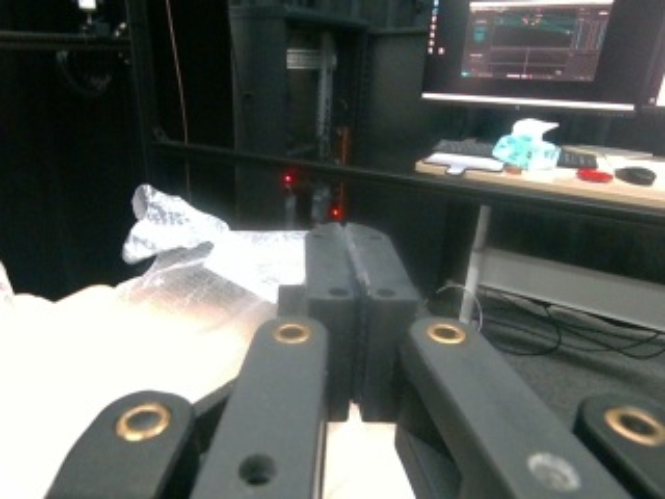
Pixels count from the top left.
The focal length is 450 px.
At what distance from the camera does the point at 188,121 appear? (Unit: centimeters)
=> About 152.2 cm.
